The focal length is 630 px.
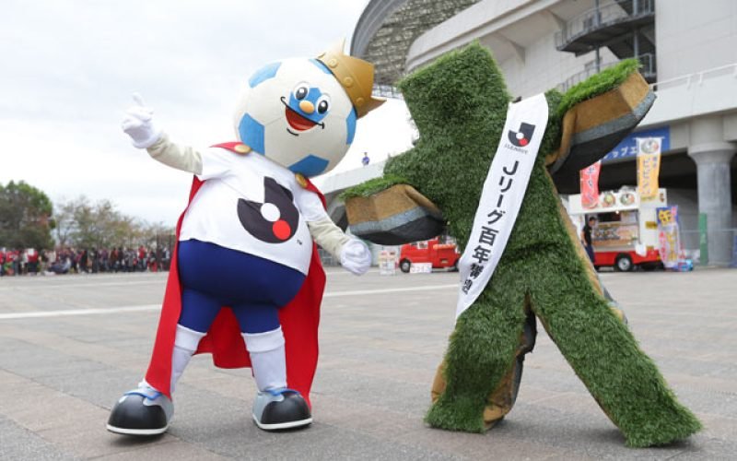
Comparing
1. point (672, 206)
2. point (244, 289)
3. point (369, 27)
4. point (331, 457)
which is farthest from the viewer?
point (369, 27)

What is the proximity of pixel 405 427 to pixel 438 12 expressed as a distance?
1614 inches

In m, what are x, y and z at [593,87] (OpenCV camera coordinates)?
(1.03, -0.66, 2.89)

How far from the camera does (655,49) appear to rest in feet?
84.4

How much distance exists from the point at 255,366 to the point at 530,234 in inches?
62.9

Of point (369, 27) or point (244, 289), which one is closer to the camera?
point (244, 289)

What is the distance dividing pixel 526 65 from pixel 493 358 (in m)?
32.9

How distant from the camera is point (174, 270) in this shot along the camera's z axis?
128 inches

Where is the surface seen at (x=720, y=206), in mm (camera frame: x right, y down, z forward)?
(11737, -813, 20953)

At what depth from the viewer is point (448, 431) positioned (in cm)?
308

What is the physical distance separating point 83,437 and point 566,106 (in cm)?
282

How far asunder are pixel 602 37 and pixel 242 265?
26120 mm

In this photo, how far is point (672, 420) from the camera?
2.71 metres

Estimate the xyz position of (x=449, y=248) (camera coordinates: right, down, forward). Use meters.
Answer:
(3.02, 0.67, 23.59)

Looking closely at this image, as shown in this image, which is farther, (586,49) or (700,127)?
(586,49)

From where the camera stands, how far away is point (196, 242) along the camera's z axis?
318 centimetres

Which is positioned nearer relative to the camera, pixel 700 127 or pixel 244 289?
pixel 244 289

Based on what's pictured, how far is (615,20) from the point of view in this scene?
79.9 feet

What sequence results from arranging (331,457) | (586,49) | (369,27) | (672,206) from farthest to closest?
1. (369,27)
2. (586,49)
3. (672,206)
4. (331,457)

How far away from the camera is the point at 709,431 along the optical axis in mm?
2992

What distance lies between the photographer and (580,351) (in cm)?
283

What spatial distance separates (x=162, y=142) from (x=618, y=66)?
224cm

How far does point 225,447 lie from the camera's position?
114 inches
